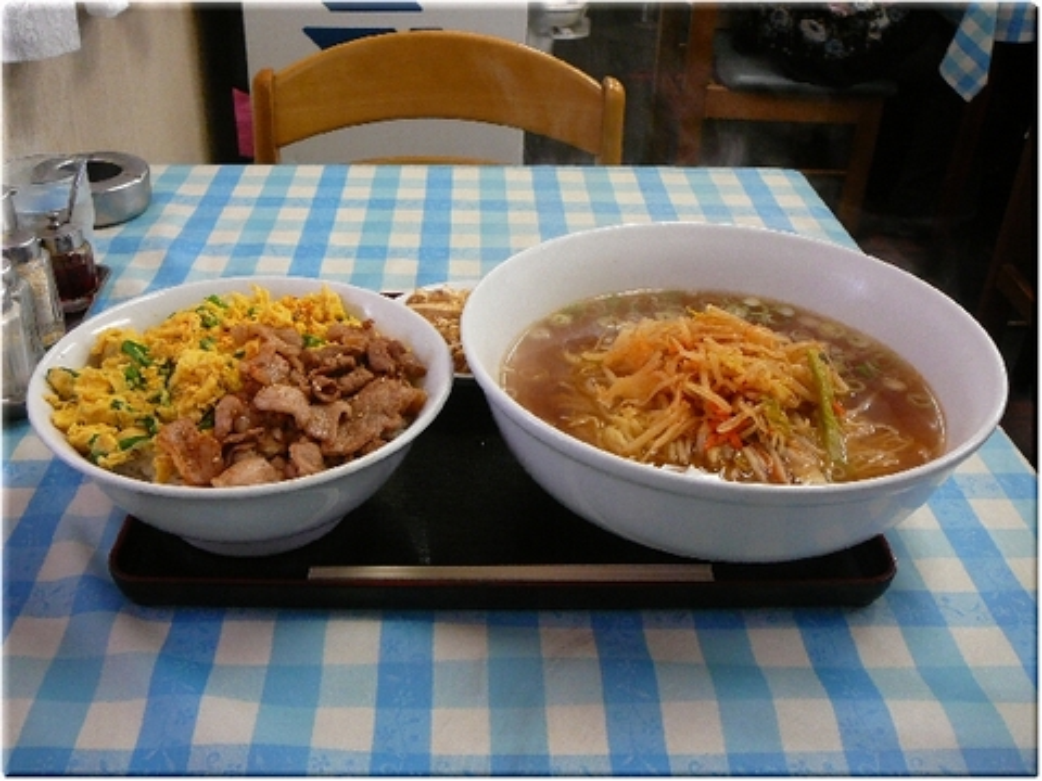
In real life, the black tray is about 36.9cm long.
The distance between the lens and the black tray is 68.6cm.
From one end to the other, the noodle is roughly 21.8cm.
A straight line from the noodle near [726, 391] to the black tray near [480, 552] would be 14.3cm long.
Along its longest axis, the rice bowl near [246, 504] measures 17.9cm.
